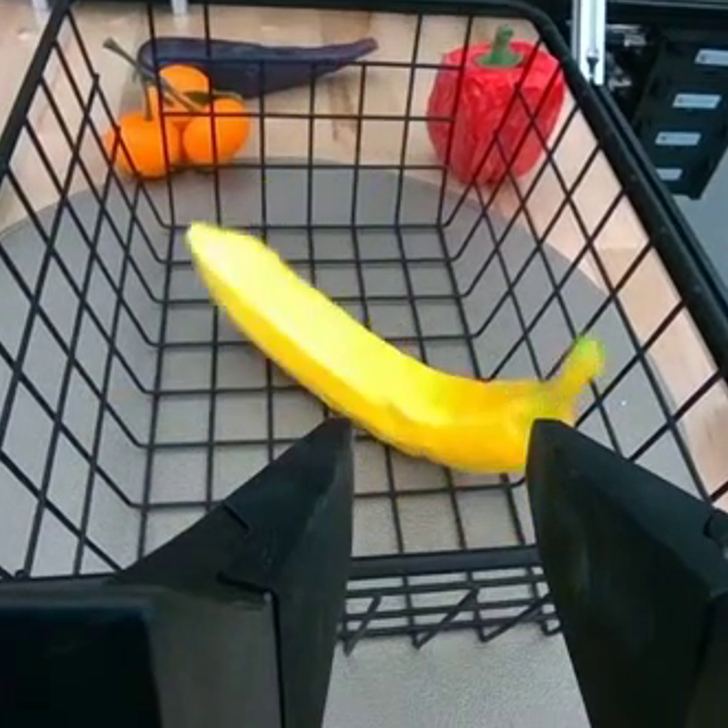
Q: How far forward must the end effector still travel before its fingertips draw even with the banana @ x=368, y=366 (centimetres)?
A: Close to 18.3 cm.
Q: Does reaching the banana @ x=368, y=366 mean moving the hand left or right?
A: Left, that's it.
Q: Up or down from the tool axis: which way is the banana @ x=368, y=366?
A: Move the gripper down.
